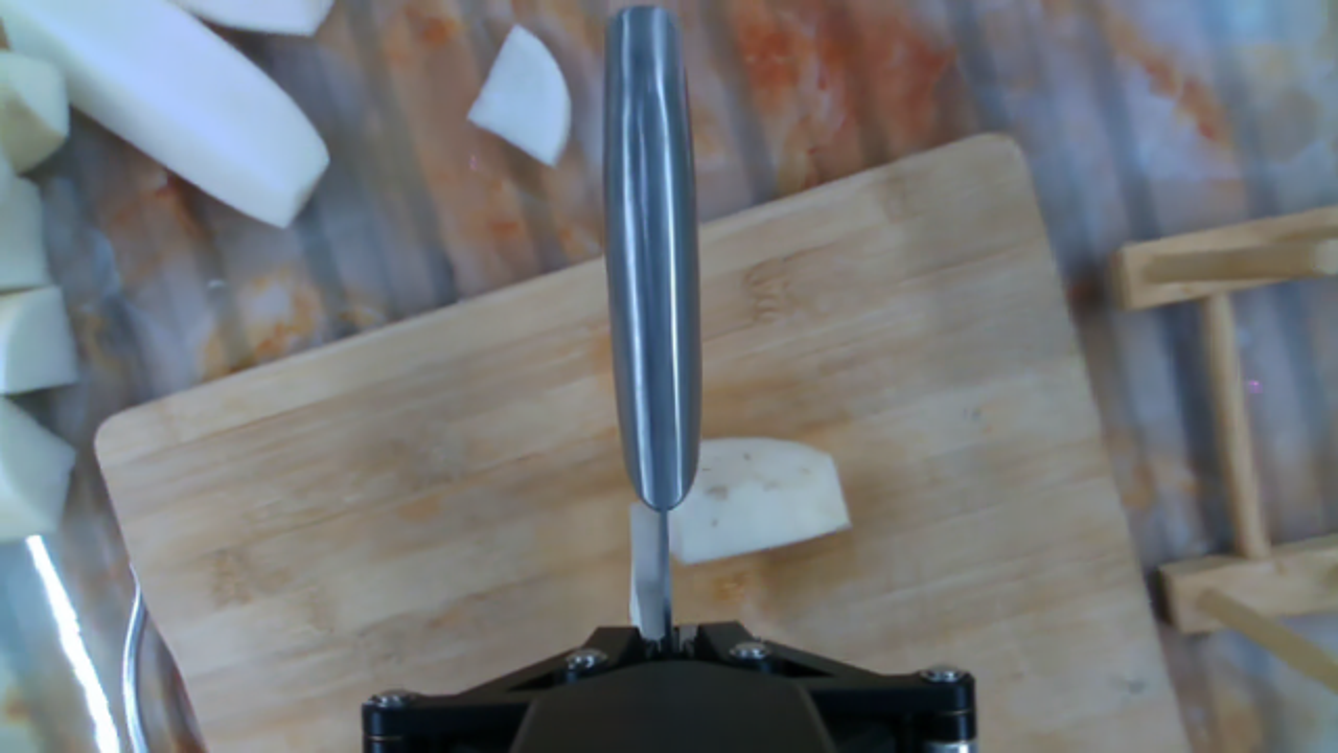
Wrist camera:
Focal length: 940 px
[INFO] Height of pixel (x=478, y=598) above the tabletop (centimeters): 1.7
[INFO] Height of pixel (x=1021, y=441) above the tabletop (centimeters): 1.6
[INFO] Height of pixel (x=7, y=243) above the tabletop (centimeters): 2.2
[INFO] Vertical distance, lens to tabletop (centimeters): 33.8
